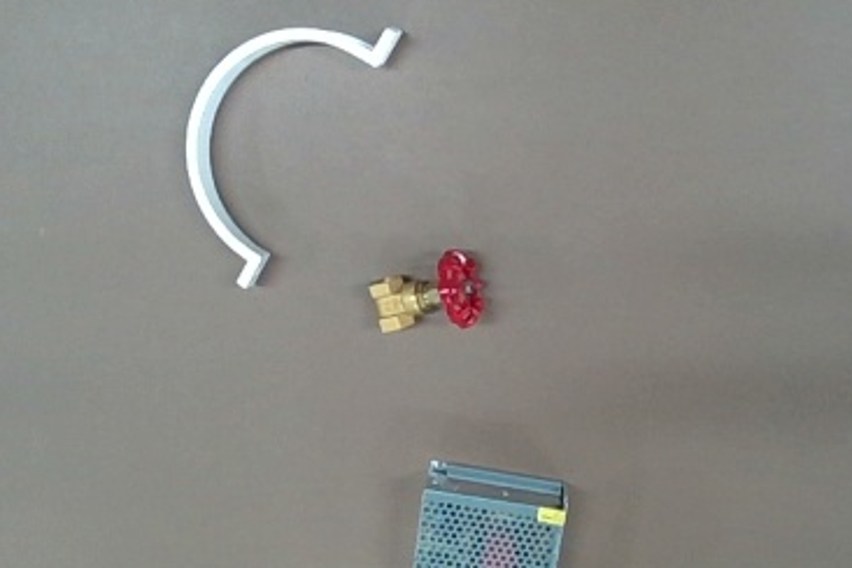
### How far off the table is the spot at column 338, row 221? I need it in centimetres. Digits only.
0.0

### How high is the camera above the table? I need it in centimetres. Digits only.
61.5

